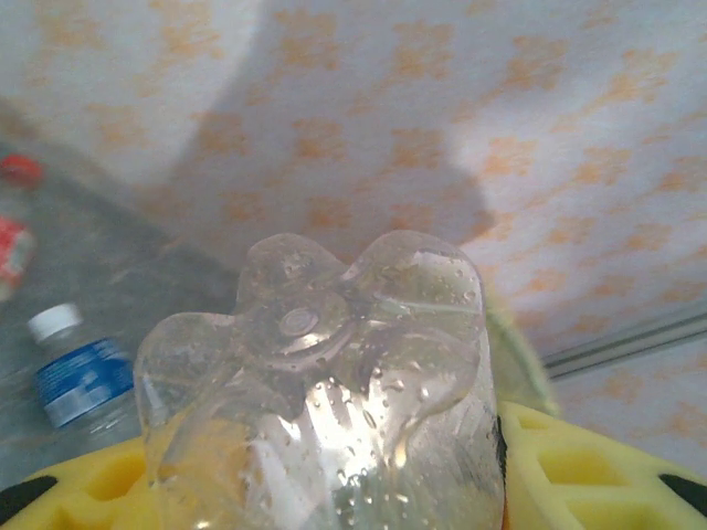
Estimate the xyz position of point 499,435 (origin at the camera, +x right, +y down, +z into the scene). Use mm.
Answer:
(27, 30, 77)

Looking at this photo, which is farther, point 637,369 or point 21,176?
point 637,369

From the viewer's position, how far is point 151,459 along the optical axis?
71 millimetres

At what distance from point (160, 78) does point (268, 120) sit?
0.097 metres

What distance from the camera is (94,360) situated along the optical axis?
1.099ft

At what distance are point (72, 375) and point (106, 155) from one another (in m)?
0.225

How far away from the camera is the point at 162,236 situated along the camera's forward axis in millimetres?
509

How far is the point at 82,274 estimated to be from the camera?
420 millimetres

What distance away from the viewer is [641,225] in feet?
1.622

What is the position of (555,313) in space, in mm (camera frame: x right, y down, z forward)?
(303, 69, 633)

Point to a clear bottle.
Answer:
(320, 364)

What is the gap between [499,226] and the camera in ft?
1.645

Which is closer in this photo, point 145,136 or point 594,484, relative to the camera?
point 594,484

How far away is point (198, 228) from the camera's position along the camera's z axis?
20.07 inches

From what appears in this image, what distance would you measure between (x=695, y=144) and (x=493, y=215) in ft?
0.638

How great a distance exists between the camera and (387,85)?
373 mm

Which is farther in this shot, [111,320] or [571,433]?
[111,320]

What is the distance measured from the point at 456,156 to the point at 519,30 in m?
0.122
